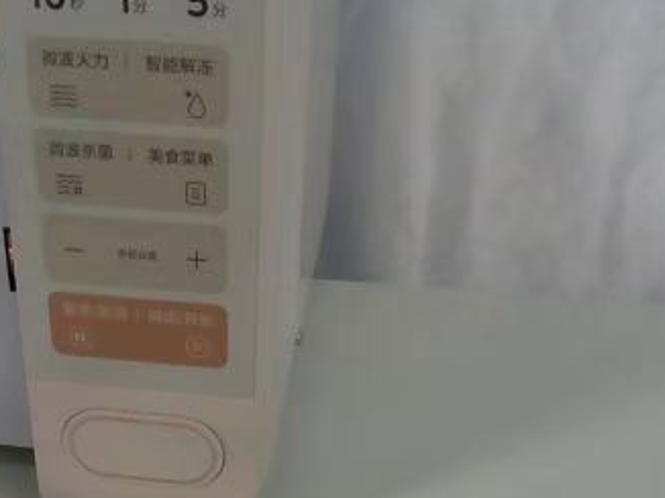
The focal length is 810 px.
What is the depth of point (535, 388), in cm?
41.1
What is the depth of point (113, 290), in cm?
25.4
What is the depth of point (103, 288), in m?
0.254
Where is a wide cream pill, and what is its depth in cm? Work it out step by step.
Pixel: (143, 454)
Endpoints: (61, 441), (225, 455)
Span in the image = √((225 - 61)² + (455 - 441)²) = 165 px
Real span ≈ 5.8 cm
Distance from the camera = focal length × real span / span in the image = 810 × 5.8 / 165 = 28.5 cm
